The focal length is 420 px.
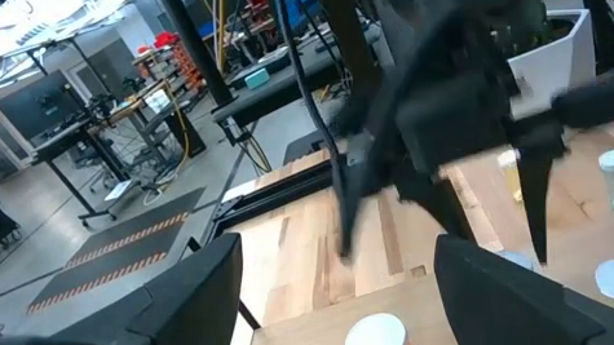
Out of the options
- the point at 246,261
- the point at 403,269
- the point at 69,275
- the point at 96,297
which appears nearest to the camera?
the point at 403,269

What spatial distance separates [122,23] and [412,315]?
513.3 centimetres

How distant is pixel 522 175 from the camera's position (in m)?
0.253

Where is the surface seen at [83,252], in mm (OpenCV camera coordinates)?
(-1985, 712, 3662)

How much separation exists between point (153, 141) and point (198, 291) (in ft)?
15.296

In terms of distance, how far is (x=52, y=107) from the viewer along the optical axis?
377.7 cm

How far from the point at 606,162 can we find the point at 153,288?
1.505ft

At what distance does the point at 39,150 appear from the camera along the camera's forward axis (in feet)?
12.106

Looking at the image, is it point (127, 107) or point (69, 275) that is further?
point (127, 107)

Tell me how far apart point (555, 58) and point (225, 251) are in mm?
541

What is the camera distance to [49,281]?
347.7cm

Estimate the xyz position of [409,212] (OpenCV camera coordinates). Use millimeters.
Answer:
(143, 56, 589)

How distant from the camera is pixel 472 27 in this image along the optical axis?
0.207 metres

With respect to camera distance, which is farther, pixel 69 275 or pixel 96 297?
pixel 69 275

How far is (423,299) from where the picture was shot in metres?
0.389

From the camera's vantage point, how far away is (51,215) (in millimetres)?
4738

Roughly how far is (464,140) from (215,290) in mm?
171

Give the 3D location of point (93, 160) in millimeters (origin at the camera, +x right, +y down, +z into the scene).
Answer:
(-2302, -124, 4474)

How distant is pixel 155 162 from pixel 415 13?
4555mm

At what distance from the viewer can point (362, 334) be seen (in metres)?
0.301

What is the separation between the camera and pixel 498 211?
1.663 feet

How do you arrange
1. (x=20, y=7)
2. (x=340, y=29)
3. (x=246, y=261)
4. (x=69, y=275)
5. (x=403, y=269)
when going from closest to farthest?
1. (x=403, y=269)
2. (x=340, y=29)
3. (x=246, y=261)
4. (x=69, y=275)
5. (x=20, y=7)
